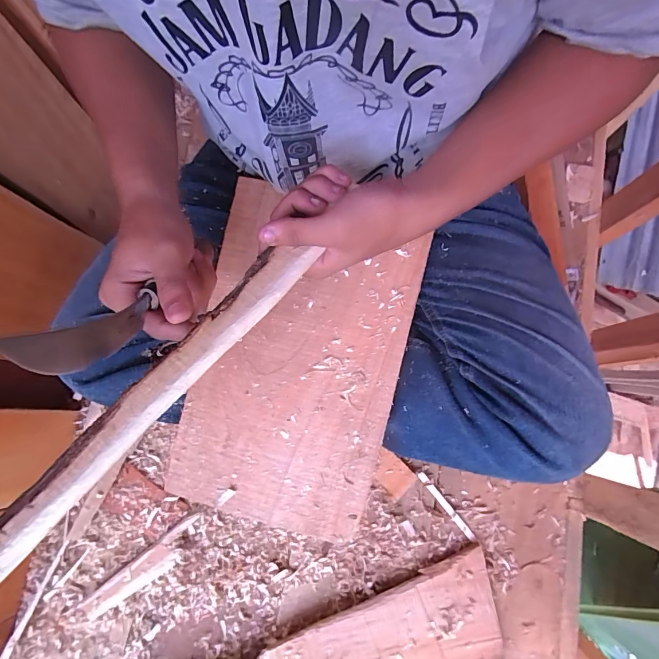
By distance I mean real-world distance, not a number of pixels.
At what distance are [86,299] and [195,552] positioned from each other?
14.04 inches

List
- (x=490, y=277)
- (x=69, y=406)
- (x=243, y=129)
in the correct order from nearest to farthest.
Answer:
(x=243, y=129)
(x=490, y=277)
(x=69, y=406)

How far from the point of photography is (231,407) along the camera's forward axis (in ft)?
1.269

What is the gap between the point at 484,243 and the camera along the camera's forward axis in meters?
0.389

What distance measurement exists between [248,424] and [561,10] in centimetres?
39.4

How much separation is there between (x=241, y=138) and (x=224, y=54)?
0.287 feet

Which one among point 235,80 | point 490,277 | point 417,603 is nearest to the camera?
point 235,80

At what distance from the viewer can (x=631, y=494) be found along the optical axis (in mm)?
445

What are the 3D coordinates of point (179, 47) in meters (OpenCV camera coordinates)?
(-0.103, -0.193, 0.267)

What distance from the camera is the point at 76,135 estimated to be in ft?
1.566

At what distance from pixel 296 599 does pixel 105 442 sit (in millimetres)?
414

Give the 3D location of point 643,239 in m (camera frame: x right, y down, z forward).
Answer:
(1.137, -0.327, 1.407)

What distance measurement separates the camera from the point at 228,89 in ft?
0.981

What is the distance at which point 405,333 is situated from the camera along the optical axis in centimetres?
36.8

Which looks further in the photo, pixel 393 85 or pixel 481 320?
pixel 481 320

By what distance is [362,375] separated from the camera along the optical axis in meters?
0.370

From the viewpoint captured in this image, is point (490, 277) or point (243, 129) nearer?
point (243, 129)

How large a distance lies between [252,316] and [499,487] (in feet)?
1.493

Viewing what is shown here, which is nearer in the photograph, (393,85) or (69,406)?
(393,85)

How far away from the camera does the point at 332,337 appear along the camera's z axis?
1.234 feet

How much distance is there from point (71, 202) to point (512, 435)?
56.1 cm

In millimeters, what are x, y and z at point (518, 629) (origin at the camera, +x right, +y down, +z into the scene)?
(239, 378, 491)

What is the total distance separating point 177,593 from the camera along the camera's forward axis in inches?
20.16
